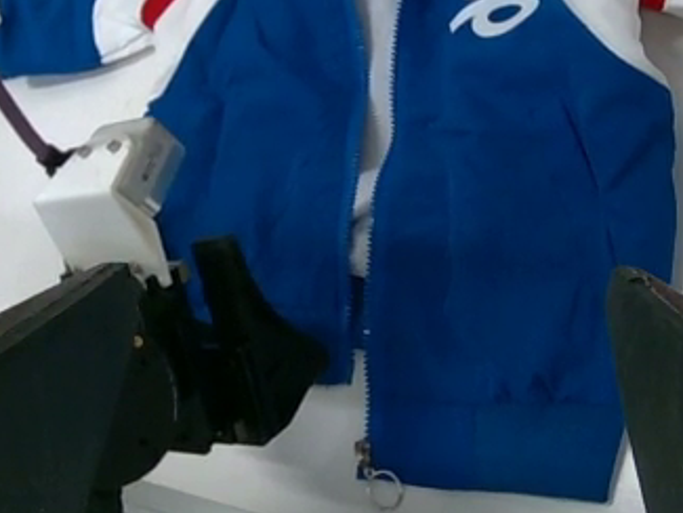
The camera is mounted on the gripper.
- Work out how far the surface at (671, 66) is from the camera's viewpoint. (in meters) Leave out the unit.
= 0.406
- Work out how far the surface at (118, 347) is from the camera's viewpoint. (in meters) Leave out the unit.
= 0.149
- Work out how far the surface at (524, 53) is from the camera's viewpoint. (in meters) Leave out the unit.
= 0.419
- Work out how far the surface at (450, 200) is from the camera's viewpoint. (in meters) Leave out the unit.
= 0.433
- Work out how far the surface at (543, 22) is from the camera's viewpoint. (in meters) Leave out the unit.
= 0.420
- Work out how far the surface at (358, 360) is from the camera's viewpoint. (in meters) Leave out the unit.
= 0.479
